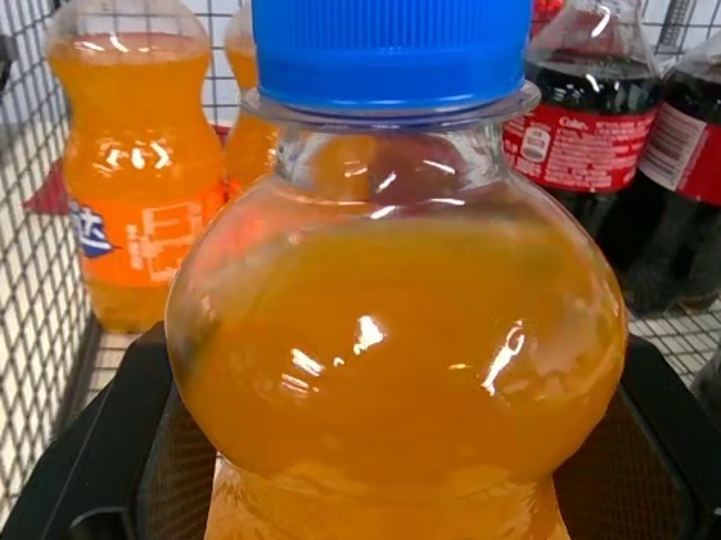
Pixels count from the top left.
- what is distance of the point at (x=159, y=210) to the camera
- roughly 0.235 metres
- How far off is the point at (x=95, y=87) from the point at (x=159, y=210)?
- roughly 0.051 metres
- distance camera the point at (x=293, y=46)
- roughly 0.061 metres
